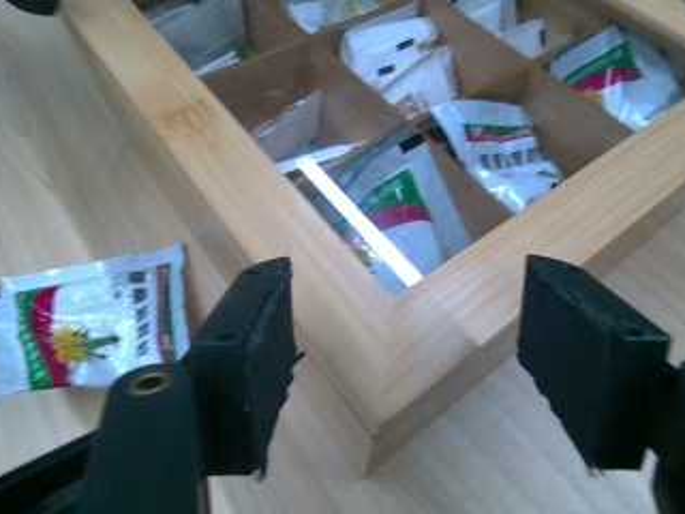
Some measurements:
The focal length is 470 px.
In the real scene, the surface at (82, 335) and the surface at (546, 144) are separated by 21.6 cm, point to point.
Relative to the camera, the surface at (523, 433) sits at a depth of 18.6 cm.
The distance of the surface at (523, 433) from the surface at (566, 153) is about 12.2 cm.
Of the surface at (546, 144) and the surface at (461, 493), the one with the larger depth is the surface at (546, 144).
The camera sees the surface at (566, 153) at a depth of 19.9 cm.
The estimated depth of the surface at (82, 335) from the camera is 19.6 cm.
